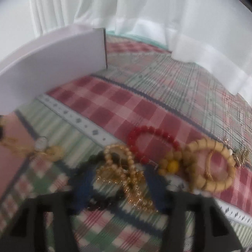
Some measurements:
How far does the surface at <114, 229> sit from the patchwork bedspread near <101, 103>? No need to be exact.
177 mm
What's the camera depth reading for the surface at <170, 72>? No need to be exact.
251 mm
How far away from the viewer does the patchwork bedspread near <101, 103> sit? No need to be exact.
185 mm
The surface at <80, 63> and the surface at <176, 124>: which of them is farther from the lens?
The surface at <80, 63>
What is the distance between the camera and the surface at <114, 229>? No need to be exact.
91 mm
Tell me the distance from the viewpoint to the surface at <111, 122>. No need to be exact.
166 mm
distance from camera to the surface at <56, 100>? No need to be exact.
190 mm
